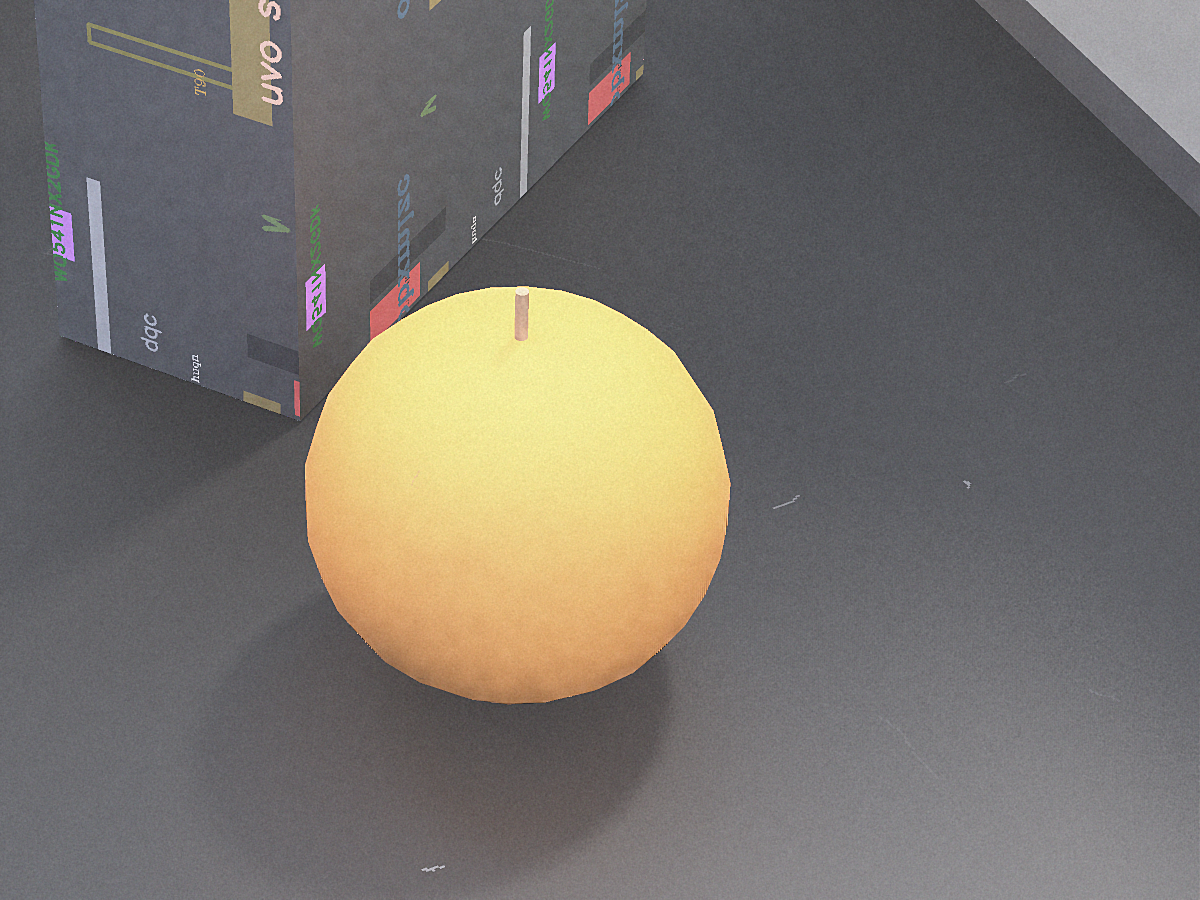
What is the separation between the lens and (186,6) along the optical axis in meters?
0.680

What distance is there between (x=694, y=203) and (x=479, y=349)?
0.180 meters

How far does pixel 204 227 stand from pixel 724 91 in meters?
0.174

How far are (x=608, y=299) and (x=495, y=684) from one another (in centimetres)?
15.6

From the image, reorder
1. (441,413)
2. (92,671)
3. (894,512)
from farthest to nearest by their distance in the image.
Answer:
(894,512) > (92,671) > (441,413)

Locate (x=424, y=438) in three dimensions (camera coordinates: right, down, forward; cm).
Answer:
(-3.1, -0.2, 62.1)

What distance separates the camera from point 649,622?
2.079 ft

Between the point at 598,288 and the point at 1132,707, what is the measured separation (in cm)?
16.9

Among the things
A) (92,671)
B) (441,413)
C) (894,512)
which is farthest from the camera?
(894,512)

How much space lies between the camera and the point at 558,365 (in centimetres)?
62.7

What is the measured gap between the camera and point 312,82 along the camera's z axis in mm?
686

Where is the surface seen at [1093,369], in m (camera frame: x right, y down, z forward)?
(0.107, -0.017, 0.755)

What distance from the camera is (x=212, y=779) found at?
2.115ft

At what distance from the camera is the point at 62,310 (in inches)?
29.35

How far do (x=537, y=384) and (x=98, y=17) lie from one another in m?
0.135

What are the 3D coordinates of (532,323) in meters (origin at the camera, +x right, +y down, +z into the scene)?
(-0.012, -0.023, 0.636)

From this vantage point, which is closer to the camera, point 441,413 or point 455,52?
point 441,413

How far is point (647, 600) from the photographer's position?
0.630 m

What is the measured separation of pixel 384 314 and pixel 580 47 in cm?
9.2

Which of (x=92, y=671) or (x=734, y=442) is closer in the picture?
(x=92, y=671)

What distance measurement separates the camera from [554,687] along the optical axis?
638 millimetres

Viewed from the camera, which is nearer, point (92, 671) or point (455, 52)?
point (92, 671)

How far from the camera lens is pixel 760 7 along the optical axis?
0.870 m
